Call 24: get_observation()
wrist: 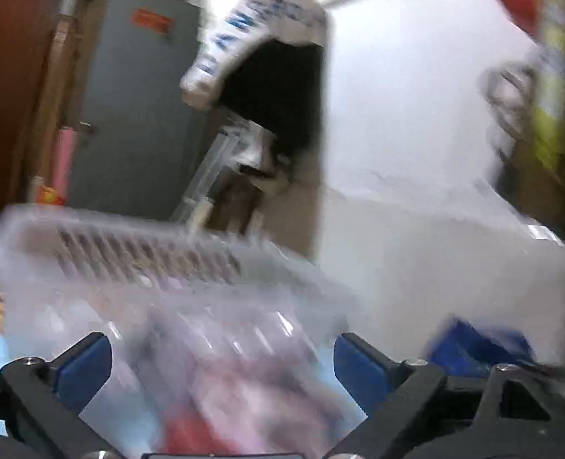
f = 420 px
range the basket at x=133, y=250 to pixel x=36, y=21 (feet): 7.0
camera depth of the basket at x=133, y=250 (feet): 1.3
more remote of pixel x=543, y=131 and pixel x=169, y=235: pixel x=543, y=131
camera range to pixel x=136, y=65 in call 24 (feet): 7.8
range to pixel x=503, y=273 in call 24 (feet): 2.5
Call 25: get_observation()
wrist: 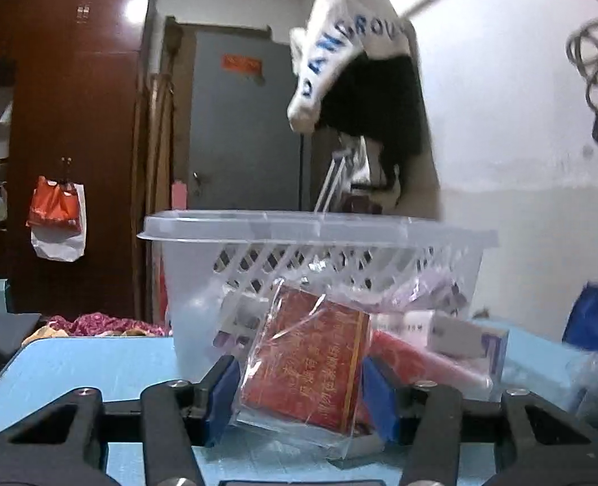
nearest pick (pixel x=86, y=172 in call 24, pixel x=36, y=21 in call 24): pixel x=36, y=21 in call 24
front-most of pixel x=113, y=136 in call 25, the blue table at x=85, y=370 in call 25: blue table at x=85, y=370 in call 25
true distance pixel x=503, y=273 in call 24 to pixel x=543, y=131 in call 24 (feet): 1.3
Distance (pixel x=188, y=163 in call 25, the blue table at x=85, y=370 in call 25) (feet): 7.9
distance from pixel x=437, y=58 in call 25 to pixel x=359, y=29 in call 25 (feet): 0.9
